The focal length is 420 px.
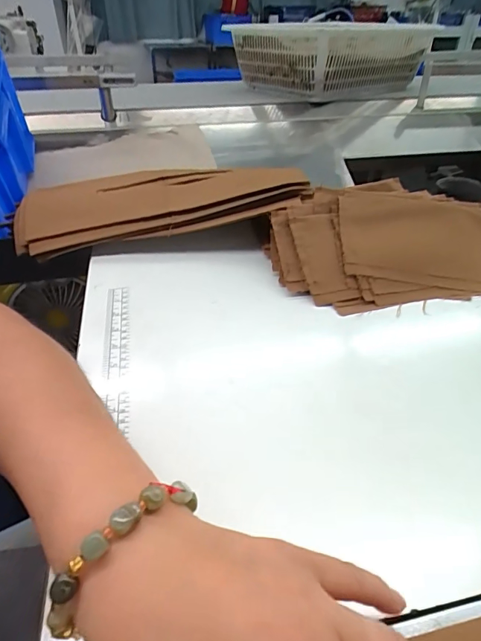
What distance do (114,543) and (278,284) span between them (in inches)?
13.17

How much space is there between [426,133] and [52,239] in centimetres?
84.8

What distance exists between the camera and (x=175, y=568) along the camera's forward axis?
0.528 ft

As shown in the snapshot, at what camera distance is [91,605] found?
155 mm

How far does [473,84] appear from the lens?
1160 mm

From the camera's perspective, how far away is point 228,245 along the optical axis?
525 mm

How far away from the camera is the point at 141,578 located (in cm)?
15.5

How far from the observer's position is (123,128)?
0.837 m

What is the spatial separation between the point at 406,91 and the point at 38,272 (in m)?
0.983

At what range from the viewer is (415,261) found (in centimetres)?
44.5

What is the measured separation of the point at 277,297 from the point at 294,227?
8.7 centimetres

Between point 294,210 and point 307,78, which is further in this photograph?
point 307,78

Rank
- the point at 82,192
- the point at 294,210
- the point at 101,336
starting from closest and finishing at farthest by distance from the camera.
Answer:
the point at 101,336, the point at 294,210, the point at 82,192

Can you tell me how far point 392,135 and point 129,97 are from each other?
583mm

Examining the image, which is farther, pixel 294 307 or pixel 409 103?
pixel 409 103

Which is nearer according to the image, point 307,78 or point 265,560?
point 265,560

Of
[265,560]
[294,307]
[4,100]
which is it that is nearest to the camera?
[265,560]

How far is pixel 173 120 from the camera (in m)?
0.867

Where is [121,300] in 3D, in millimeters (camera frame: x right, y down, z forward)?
(-125, -22, 439)

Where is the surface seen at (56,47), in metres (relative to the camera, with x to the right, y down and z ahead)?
(-0.728, -1.080, 1.648)

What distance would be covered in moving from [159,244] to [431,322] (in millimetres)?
324

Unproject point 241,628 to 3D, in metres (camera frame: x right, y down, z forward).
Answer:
(0.000, 0.112, 0.152)

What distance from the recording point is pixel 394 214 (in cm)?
46.7
